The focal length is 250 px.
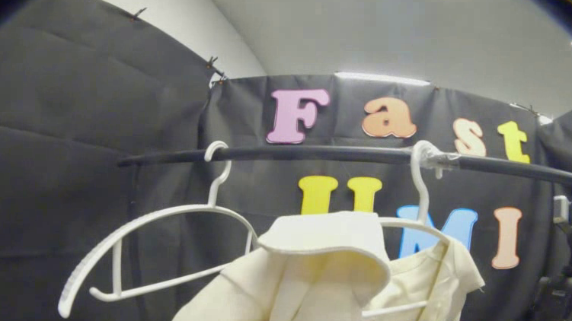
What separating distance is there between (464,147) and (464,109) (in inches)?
10.92

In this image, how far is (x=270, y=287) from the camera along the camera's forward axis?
0.122 meters

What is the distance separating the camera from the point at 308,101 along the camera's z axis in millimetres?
1239

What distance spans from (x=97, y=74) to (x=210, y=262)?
40.77 inches

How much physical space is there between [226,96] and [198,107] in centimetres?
18.2

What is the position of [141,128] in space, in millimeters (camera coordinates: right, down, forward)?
(-610, -184, 910)

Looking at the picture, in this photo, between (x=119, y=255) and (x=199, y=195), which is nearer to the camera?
(x=119, y=255)

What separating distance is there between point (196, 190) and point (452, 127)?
1.303 meters

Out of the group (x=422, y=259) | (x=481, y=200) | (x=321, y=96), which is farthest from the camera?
(x=321, y=96)

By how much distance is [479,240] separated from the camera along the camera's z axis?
74.3cm

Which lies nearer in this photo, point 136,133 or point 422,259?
point 422,259

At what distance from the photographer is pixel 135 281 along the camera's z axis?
36.2 centimetres

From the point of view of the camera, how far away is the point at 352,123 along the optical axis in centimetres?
113.3

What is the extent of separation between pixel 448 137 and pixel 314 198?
75.2 cm

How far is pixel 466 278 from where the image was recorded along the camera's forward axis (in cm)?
19.7

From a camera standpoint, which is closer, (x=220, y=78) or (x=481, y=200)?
(x=481, y=200)

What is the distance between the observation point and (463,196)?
2.793ft

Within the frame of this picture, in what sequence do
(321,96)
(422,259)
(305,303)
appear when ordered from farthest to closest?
(321,96), (422,259), (305,303)

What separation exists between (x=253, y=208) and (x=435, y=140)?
0.923 meters

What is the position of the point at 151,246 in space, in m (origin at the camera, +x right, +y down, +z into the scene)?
(-0.570, 0.385, 0.851)

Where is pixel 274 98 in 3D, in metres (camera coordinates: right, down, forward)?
(-0.059, -0.387, 1.288)

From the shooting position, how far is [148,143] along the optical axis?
0.939 meters

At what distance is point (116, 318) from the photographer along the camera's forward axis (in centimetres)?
56.7
